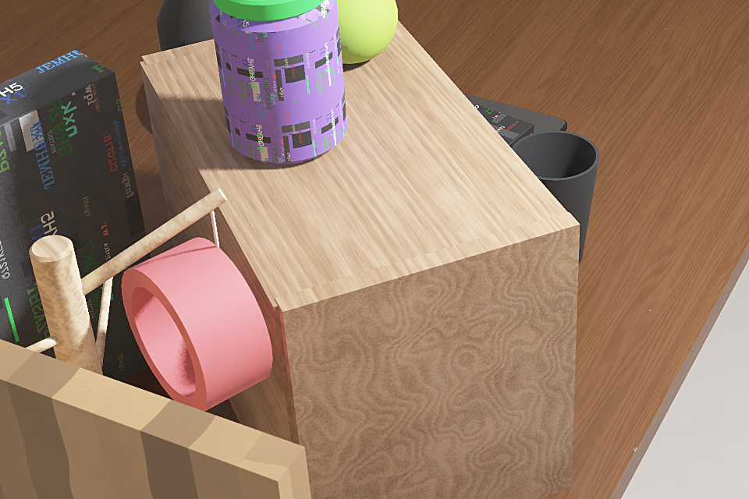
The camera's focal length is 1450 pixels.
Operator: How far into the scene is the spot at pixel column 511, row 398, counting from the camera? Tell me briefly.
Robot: Depth: 101.7 cm.
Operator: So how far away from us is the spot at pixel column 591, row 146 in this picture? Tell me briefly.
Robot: Somewhere near 126.9 cm.
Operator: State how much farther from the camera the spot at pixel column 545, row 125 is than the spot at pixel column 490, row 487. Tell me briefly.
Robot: Estimated 41.9 cm.
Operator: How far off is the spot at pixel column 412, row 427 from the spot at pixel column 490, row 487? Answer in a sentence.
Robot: They're about 10.3 cm apart.
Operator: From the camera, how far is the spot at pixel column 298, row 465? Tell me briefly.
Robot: Roughly 56.2 cm.
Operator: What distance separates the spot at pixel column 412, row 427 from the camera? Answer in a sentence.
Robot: Its depth is about 99.6 cm.
